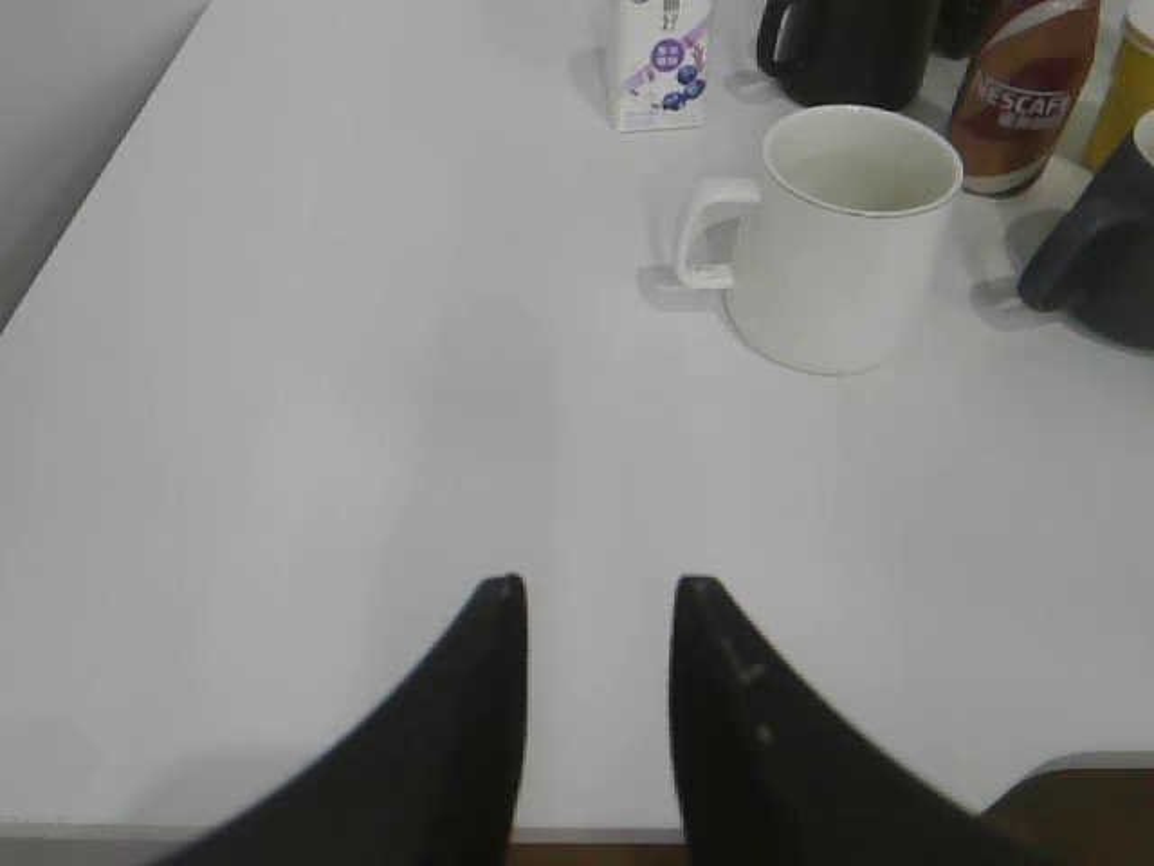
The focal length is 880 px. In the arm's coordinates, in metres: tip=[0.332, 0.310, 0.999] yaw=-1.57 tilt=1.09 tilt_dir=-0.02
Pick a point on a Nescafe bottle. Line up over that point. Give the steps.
Nescafe bottle: at (1032, 62)
Spot straight below the gripper: below the image
Offset right in the image ≈ 0.223 m
Offset up in the image ≈ 0.363 m
Image right, in the arm's axes = (cos(yaw), sin(yaw)) = (cos(-1.57), sin(-1.57)) = (0.001, -1.000)
Image up, in the arm's axes = (-sin(yaw), cos(yaw)) = (1.000, 0.001)
Move = offset right × image right + offset up × image up = 0.223 × (0.001, -1.000) + 0.363 × (1.000, 0.001) = (0.363, -0.223) m
Goal = tip + move = (0.332, 0.310) + (0.363, -0.223) = (0.695, 0.087) m
Distance to move = √(0.363² + (-0.223)²) = 0.426 m
Lined up already (within 0.02 m)? 0.426 ≥ 0.02, so no
